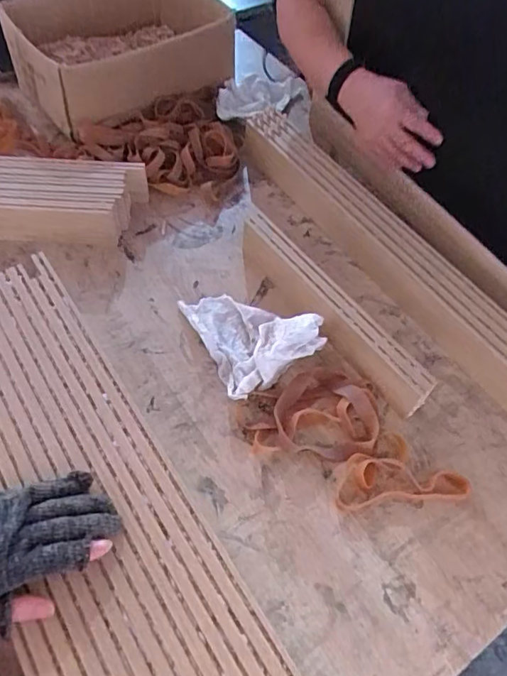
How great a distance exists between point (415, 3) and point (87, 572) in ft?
2.704

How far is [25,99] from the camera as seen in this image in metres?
0.930

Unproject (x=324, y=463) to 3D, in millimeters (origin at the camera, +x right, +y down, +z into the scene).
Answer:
(82, 146, 596)

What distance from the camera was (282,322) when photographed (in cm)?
65.1

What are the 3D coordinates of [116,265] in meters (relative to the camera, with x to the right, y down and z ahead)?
(-0.201, -0.106, 0.750)

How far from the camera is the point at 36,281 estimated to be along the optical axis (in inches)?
25.54

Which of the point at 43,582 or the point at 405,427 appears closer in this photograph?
the point at 43,582

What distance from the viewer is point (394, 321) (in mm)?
723

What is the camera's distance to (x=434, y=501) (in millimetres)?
578

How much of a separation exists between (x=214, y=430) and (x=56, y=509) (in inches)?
8.20

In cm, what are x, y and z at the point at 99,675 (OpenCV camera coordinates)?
(-12.7, 27.7, 41.9)

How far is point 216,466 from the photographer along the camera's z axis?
1.952ft

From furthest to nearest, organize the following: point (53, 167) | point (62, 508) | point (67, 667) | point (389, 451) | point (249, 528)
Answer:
point (53, 167) → point (389, 451) → point (249, 528) → point (62, 508) → point (67, 667)

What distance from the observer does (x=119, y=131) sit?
872 mm

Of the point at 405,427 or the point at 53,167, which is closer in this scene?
the point at 405,427

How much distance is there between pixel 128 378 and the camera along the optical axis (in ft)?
2.134

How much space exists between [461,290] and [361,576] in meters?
0.382

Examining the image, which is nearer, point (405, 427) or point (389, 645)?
point (389, 645)

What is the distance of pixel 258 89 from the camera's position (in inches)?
38.45

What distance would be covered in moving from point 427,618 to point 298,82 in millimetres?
948

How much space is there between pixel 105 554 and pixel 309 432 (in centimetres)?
26.9

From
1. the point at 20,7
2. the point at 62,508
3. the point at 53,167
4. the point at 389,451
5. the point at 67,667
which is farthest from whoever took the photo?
the point at 20,7

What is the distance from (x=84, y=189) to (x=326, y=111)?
0.406m
